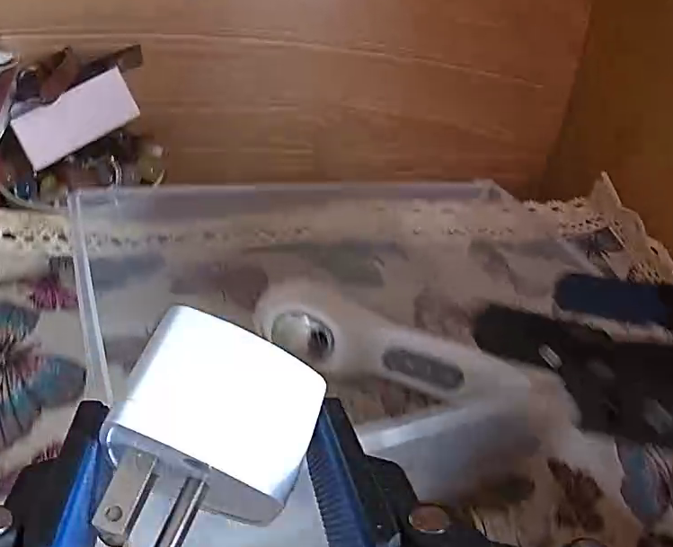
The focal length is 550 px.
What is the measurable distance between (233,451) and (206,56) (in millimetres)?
341

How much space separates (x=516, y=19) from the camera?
0.446 meters

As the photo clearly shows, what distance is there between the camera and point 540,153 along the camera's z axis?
21.53 inches

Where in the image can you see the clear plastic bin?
[275, 198]

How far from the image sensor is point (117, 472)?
0.284 ft

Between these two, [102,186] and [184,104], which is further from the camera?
[184,104]

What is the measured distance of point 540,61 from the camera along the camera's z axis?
0.482 m

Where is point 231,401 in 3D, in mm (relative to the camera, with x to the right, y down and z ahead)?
(-18, 22, 91)

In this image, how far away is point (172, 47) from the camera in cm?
35.0

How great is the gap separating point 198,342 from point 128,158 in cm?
26.1

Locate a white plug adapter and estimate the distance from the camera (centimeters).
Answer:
[226, 414], 9.0 centimeters

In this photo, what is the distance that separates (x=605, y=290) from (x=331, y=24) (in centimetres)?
27.6

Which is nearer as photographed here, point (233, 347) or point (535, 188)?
point (233, 347)

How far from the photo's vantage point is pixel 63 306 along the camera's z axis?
26.1 cm

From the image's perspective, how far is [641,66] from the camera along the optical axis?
1.413 feet

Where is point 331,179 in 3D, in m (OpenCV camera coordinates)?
(-0.003, -0.080, 0.465)

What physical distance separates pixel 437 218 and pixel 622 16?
284mm

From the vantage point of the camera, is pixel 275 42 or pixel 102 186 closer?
pixel 102 186

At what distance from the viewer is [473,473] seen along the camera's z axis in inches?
9.47
